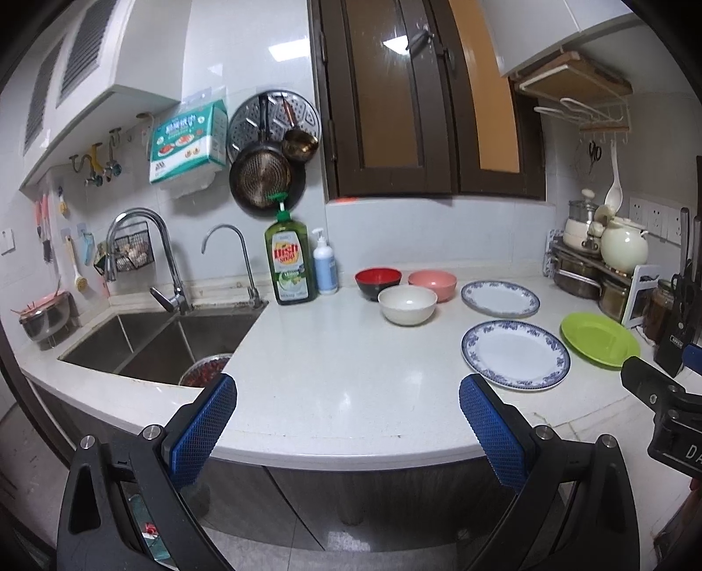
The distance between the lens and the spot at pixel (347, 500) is 354 millimeters.
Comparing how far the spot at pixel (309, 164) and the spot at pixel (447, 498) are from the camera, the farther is the spot at pixel (309, 164).
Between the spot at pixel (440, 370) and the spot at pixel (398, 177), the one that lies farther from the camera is the spot at pixel (398, 177).
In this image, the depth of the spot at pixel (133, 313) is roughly 810 millimeters.
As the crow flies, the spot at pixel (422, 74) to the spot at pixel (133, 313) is 1272 millimeters.
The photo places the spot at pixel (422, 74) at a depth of 521 millimeters.
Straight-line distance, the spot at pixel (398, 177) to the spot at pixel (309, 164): 244 millimeters.
